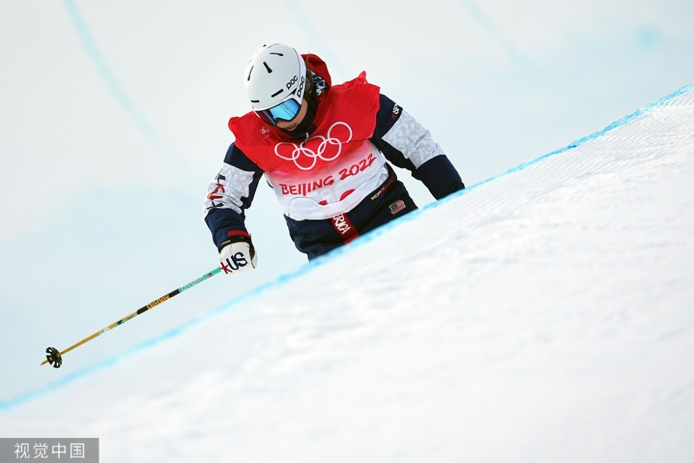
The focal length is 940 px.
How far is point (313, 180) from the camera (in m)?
3.31
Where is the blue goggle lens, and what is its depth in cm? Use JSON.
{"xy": [280, 112], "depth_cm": 319.7}
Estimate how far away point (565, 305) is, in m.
1.98
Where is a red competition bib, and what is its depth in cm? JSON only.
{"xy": [320, 155], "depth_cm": 327.9}
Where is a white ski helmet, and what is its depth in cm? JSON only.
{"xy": [274, 76], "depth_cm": 318.4}
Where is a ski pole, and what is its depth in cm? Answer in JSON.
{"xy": [57, 356], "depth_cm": 419.3}
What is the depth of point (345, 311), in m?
1.99
